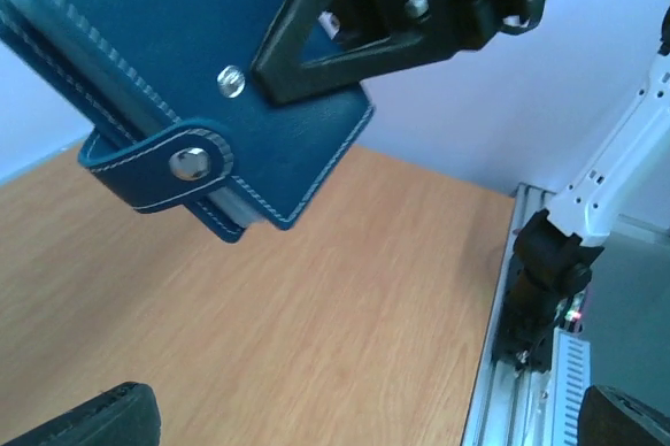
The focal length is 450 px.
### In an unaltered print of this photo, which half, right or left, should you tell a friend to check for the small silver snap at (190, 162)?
left

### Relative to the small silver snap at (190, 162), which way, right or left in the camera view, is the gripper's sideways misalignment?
right

